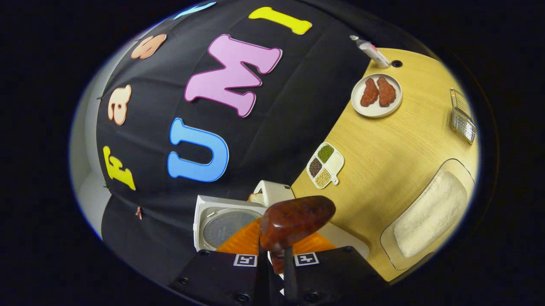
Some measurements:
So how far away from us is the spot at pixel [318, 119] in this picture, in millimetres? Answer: Approx. 579 mm.
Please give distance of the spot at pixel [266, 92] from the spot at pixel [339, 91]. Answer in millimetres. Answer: Approx. 340 mm.
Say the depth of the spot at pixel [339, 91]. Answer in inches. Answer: Approx. 20.6 in.
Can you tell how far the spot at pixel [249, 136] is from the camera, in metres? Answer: Approx. 0.566 m.
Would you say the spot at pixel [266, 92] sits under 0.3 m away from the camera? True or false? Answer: False.
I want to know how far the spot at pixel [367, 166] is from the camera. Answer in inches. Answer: Approx. 13.0 in.
